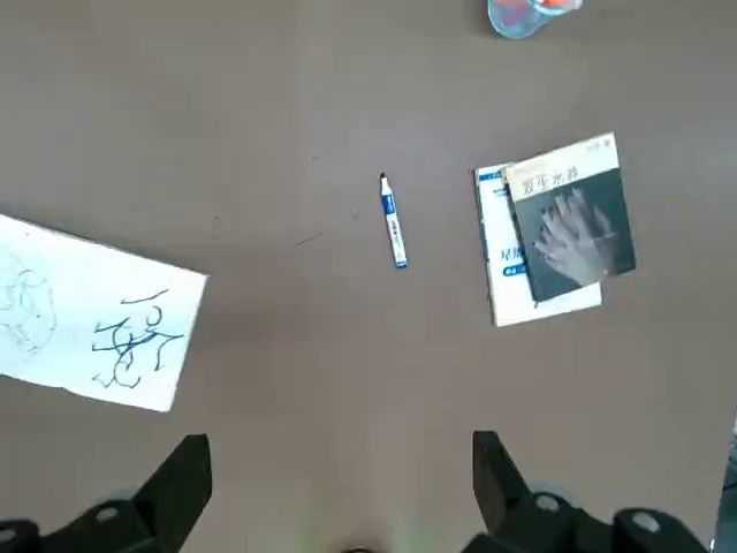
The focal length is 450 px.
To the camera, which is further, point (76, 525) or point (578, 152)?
point (578, 152)

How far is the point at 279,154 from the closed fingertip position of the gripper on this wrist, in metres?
0.516

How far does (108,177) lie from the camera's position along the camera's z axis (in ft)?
1.916

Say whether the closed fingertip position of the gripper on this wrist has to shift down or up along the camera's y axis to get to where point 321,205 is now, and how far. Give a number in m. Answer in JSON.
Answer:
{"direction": "up", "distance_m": 0.157}

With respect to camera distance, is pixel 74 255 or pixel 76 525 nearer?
pixel 76 525

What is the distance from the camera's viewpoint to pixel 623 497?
0.773m

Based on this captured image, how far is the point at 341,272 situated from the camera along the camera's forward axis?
0.645 metres

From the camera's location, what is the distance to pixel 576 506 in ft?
2.506

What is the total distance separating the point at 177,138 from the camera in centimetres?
58.7

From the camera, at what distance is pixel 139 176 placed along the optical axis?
1.932 ft

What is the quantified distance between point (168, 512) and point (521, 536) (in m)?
0.084

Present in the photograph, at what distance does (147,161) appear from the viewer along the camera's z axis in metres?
0.587

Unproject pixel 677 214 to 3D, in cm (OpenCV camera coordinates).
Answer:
(48.2, -10.0, 69.2)

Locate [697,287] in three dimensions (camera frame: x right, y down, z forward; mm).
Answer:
(532, 14, 718)

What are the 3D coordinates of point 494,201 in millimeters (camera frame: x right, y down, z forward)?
(180, -112, 642)

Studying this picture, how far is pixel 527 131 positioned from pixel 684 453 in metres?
0.623

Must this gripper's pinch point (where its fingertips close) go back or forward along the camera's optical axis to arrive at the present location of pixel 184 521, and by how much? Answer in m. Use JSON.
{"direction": "back", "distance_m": 0.035}

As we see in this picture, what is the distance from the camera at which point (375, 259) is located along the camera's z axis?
0.648 meters

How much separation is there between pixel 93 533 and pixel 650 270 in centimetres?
79.4

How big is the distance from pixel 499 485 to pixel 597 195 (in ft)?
2.090

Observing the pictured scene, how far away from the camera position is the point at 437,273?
66.2 cm

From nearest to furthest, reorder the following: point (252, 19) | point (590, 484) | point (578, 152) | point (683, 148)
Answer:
point (252, 19)
point (578, 152)
point (683, 148)
point (590, 484)

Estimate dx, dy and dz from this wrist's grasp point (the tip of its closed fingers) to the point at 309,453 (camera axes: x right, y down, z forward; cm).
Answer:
(-8.5, 21.5, 53.0)

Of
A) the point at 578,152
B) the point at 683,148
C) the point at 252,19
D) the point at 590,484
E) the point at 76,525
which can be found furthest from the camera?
the point at 590,484

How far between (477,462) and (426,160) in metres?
0.551

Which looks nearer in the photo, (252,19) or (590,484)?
(252,19)

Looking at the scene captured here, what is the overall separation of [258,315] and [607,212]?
0.529 meters
